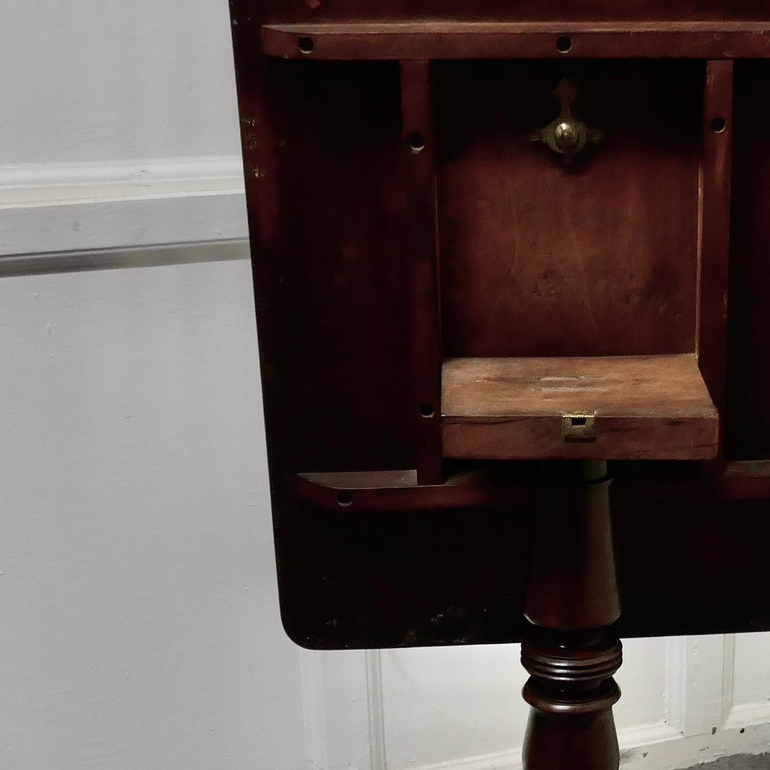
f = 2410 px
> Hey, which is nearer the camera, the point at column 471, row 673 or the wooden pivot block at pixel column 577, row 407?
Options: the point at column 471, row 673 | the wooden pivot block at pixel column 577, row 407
the wooden pivot block at pixel column 577, row 407
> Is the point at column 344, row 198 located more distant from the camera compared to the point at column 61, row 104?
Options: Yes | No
No
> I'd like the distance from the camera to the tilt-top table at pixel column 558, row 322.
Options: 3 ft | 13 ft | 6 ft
6 ft
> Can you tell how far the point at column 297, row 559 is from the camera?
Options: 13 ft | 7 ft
7 ft
